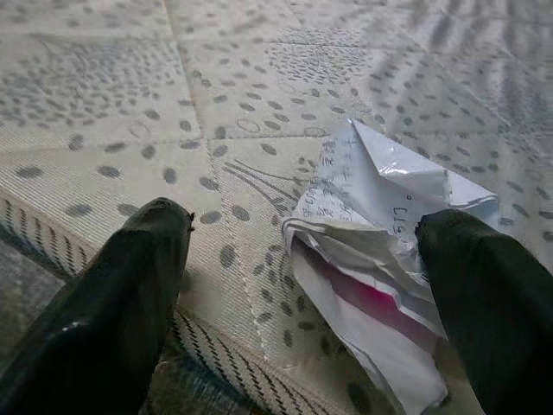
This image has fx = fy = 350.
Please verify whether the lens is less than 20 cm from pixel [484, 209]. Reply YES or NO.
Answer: YES
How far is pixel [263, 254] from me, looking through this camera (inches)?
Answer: about 4.7 in
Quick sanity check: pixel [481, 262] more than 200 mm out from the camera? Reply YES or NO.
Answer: NO
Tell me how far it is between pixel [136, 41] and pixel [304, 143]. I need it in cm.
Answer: about 10.9 cm
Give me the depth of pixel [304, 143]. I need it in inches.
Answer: about 6.4 in
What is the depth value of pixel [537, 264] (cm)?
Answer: about 6.6 cm
